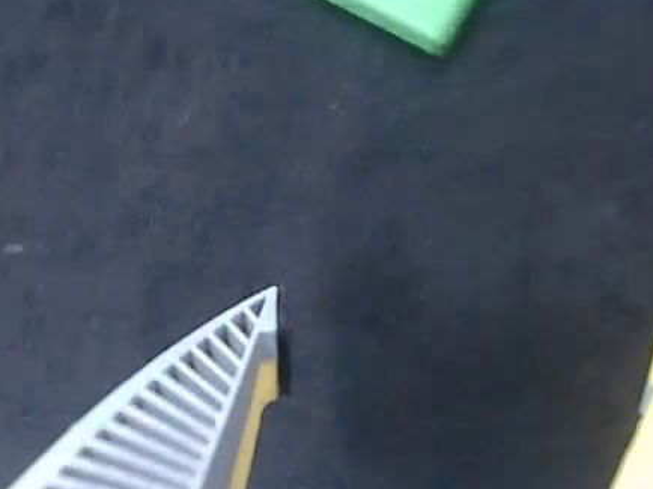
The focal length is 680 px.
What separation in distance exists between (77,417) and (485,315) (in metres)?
0.089

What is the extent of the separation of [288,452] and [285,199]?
53 mm

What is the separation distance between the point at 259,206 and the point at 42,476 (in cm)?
7.8

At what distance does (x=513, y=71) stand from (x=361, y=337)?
6.5 centimetres

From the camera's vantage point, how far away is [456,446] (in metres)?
0.139

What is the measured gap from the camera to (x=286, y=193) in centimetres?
14.9

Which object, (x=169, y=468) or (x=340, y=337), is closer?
(x=169, y=468)

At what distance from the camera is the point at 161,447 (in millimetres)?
90

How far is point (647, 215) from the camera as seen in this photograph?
13.9 cm

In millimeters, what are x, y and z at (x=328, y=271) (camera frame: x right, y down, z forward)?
(0, 6, 146)

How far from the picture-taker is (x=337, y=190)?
148mm

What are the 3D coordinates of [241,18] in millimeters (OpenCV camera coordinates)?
(-20, -52, 155)

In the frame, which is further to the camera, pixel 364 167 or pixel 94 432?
pixel 364 167

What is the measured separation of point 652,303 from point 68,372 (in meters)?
0.122

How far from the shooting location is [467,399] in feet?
0.459

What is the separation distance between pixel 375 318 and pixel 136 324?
0.052 meters

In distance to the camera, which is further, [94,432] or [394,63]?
[394,63]

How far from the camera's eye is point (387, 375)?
142 mm

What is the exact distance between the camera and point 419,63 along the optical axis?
0.148m

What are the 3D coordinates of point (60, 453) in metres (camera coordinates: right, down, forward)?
(-0.032, 0.026, 0.086)

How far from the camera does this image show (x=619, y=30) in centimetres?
14.3
